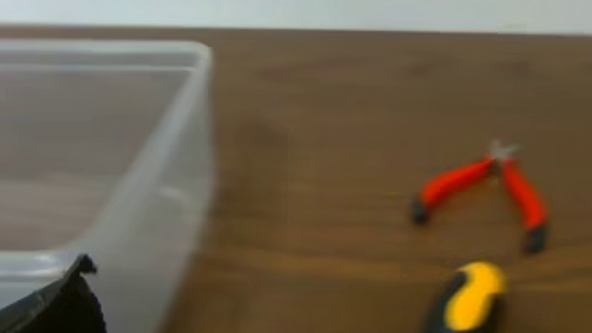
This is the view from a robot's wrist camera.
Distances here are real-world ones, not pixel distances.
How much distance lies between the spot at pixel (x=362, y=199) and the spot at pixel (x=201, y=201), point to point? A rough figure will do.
102 mm.
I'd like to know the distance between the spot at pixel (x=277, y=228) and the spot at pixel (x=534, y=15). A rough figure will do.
372 mm.
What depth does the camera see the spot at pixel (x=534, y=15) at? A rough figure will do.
566 mm.
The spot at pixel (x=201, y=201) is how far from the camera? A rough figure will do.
377 mm.
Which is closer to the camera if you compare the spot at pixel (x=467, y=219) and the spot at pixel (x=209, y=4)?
The spot at pixel (x=467, y=219).
